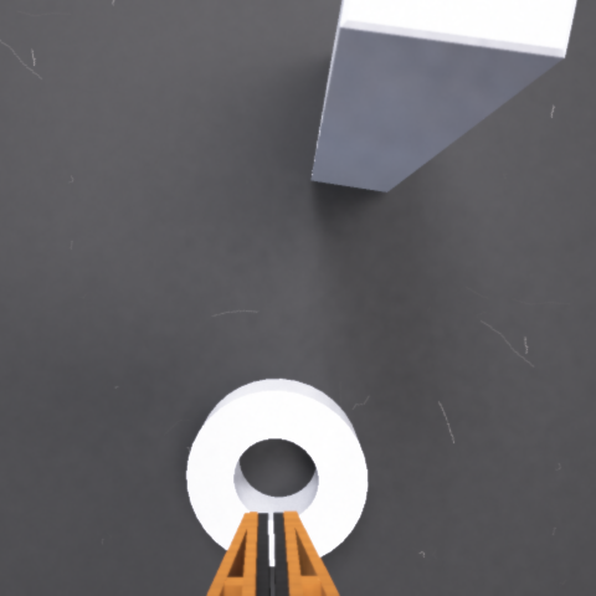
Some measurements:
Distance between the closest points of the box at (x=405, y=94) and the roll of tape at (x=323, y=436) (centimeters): 8.0 centimetres
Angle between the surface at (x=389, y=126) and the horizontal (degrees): 90 deg
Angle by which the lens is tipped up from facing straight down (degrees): 4 deg
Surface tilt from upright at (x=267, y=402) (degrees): 90 deg
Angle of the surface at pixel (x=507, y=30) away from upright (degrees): 90 deg
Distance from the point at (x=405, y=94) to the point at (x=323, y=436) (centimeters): 12.8 centimetres
